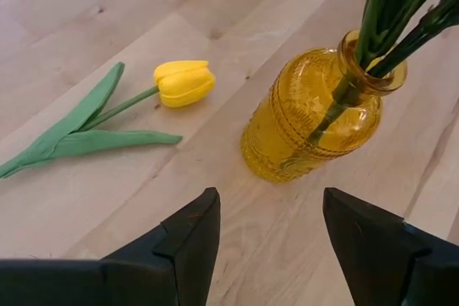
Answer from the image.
Where would the yellow vase land, bottom or top, once the image is given a quarter-turn clockwise?
bottom
If you covered the half of the photo that does show the yellow vase, which half would stay visible, right or left?
left
